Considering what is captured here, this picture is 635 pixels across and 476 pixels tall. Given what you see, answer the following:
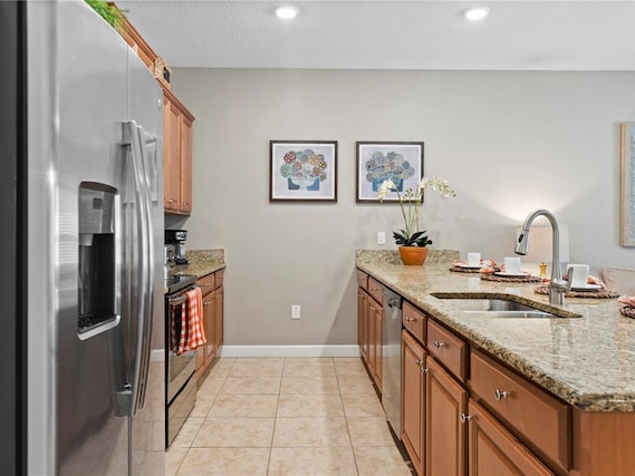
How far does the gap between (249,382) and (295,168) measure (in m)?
1.94

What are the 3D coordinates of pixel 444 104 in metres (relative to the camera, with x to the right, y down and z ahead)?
(1.21, -1.27, 4.18)

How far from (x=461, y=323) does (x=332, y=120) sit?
124 inches

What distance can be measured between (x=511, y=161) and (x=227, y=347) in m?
3.22

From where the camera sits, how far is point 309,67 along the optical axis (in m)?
4.08

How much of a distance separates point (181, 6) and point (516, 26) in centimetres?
241

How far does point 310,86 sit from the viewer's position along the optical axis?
412 centimetres

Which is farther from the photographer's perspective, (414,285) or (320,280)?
(320,280)

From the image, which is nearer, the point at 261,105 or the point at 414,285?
the point at 414,285

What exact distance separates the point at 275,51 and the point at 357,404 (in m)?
2.88

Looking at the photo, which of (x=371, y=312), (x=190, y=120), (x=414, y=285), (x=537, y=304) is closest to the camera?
(x=537, y=304)

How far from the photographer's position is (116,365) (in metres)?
1.17

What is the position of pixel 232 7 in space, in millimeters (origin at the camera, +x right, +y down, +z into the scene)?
(-576, -1566, 2975)

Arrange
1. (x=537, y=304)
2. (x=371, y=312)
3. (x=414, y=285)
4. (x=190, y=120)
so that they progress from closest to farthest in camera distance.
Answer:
(x=537, y=304) → (x=414, y=285) → (x=371, y=312) → (x=190, y=120)

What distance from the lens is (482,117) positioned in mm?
4198

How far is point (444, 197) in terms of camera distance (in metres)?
4.18

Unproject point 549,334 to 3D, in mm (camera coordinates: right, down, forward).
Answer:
(630, 264, 1198)

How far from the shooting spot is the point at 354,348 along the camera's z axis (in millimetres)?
4135

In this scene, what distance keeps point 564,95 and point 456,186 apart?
52.9 inches

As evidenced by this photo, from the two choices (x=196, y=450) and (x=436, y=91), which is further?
(x=436, y=91)

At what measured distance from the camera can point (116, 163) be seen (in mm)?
1145

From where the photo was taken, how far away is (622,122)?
13.8 feet

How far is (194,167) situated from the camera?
4074 mm
